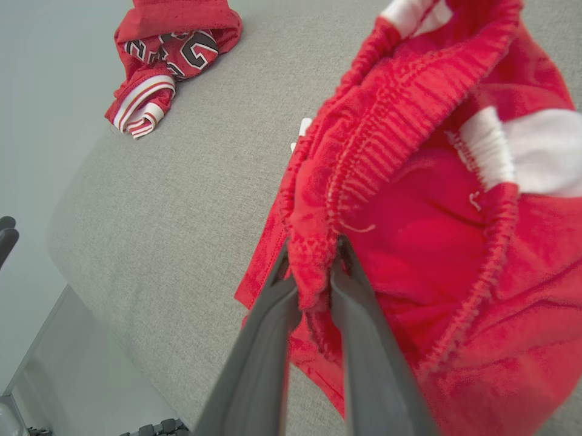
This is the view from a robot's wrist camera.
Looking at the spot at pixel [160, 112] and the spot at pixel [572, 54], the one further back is the spot at pixel [160, 112].
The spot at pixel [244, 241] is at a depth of 9.2 in.
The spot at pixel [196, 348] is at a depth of 9.1 in.
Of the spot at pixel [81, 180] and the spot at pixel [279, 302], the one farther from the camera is the spot at pixel [81, 180].
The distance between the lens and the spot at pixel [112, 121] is 16.4 in.
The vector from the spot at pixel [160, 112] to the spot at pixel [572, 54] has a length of 15.7 in.
